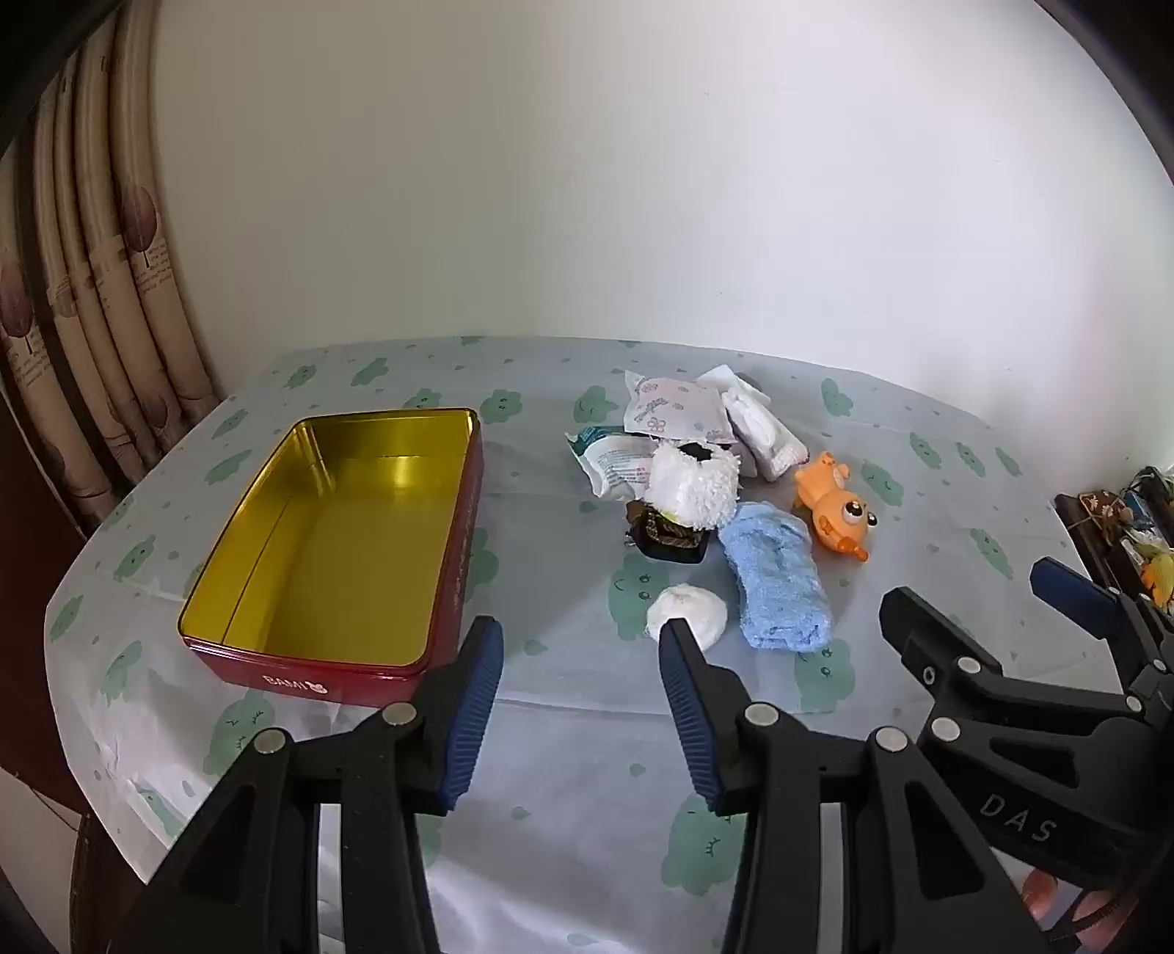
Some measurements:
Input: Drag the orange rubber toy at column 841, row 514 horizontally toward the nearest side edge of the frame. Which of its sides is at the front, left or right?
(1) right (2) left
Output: (1)
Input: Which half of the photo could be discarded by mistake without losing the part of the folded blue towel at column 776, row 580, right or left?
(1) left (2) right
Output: (1)
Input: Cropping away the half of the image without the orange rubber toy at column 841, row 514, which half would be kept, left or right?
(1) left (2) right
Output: (2)
